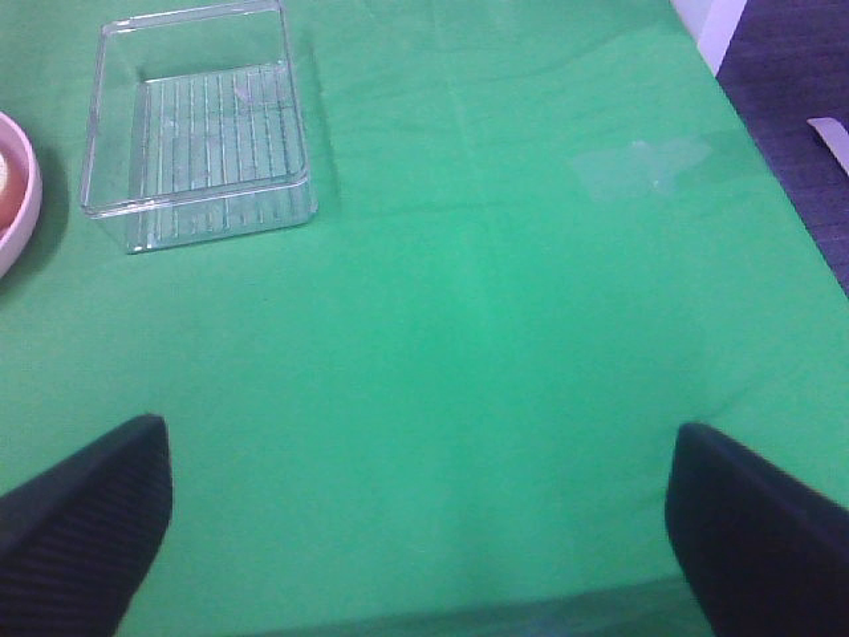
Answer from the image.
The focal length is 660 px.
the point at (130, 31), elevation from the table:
37 millimetres.
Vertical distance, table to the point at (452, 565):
0 millimetres.
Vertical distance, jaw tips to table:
209 millimetres.
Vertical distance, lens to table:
325 millimetres.
